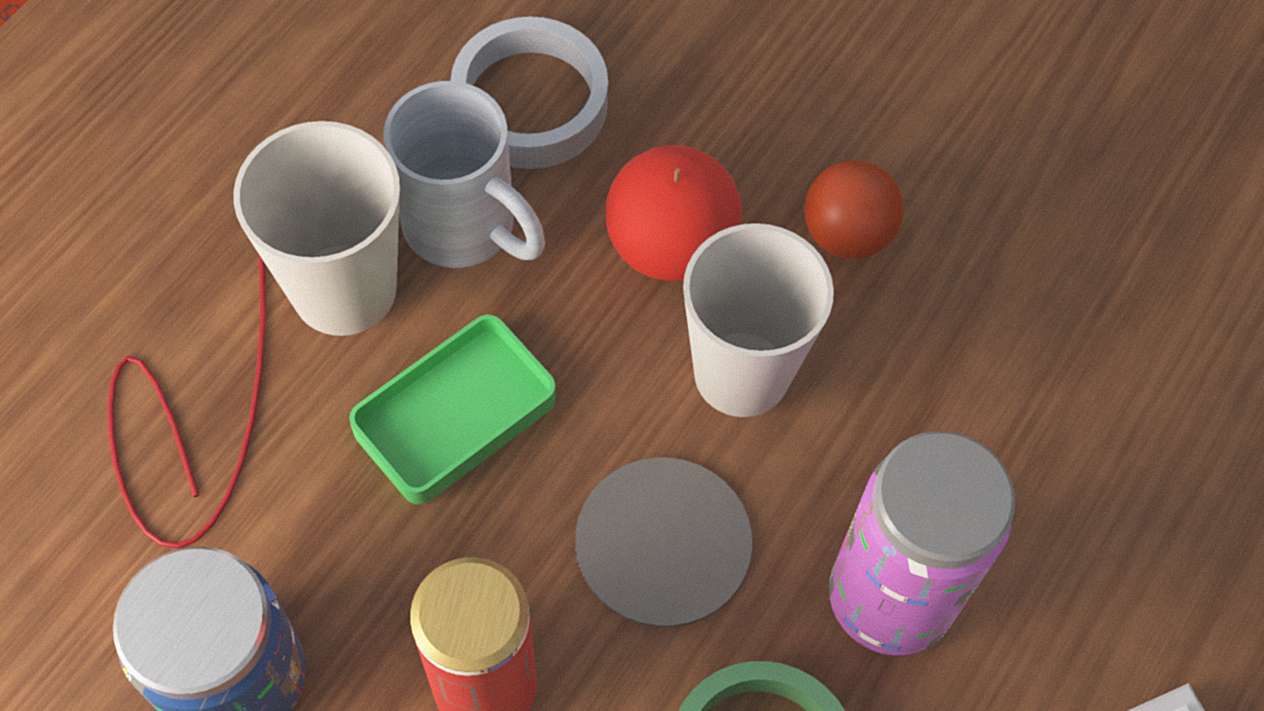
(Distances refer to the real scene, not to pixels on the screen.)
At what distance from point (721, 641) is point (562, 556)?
9.7 cm

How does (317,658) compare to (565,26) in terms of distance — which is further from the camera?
(565,26)

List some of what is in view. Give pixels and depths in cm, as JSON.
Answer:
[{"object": "jar", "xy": [921, 541], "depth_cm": 74.6}, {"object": "cup", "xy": [321, 216], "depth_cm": 94.8}]

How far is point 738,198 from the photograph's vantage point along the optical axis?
0.94 metres

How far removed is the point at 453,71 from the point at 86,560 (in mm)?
354

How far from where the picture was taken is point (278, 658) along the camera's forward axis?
79.7 centimetres

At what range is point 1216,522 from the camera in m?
0.92

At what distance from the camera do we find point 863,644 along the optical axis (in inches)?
34.39

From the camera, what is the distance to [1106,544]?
0.91 m

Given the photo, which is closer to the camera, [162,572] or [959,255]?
[162,572]

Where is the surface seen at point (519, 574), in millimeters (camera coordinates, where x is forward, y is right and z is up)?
(894, -60, -117)

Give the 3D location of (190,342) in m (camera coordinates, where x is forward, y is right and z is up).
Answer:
(0.949, -0.251, 0.007)

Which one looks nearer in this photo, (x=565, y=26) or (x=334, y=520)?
(x=334, y=520)

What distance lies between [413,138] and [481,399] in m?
0.15

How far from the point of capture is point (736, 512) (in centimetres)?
90.8

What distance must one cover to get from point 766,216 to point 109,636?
0.44 m

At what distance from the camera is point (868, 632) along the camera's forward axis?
2.803ft

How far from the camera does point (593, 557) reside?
895 mm
